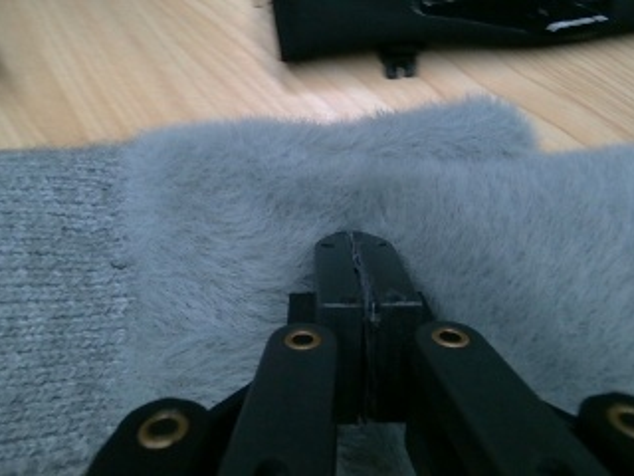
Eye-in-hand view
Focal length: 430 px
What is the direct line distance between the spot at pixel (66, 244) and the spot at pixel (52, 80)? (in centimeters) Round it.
roughly 7 cm
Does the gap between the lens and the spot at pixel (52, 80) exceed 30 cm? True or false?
false
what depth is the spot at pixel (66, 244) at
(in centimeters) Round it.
roughly 12 cm
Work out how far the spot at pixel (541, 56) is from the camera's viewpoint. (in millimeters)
roughly 149 mm
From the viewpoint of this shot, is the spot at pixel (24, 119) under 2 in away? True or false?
false
